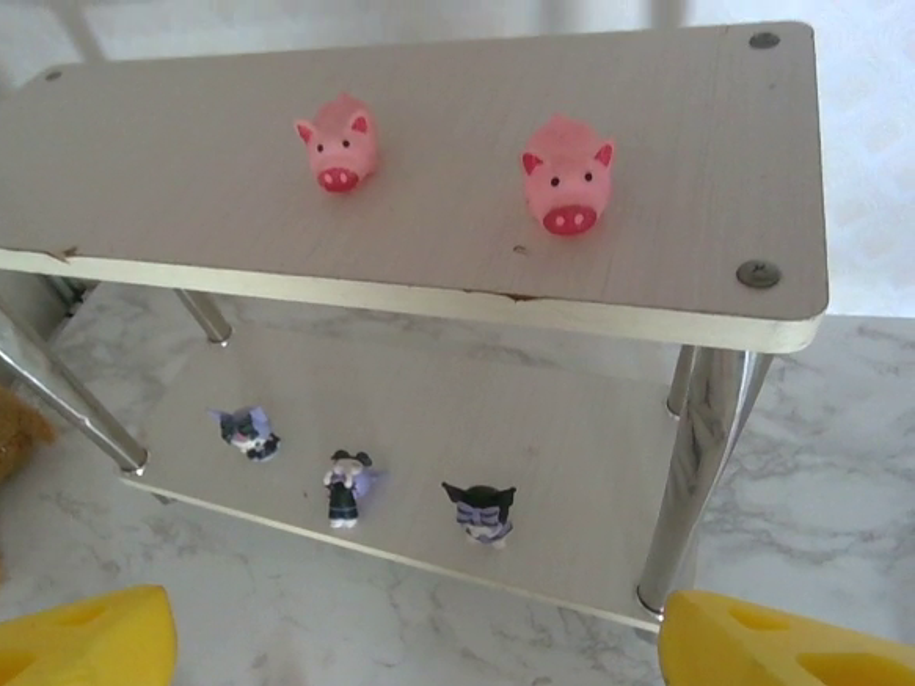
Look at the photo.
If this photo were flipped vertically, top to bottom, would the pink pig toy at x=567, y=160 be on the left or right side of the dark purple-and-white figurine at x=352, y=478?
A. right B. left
A.
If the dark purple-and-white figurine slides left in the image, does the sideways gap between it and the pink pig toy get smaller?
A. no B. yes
A.
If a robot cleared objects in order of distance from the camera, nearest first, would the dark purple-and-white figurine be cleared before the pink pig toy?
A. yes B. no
B.
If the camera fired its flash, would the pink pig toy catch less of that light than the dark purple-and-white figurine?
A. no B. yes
A.
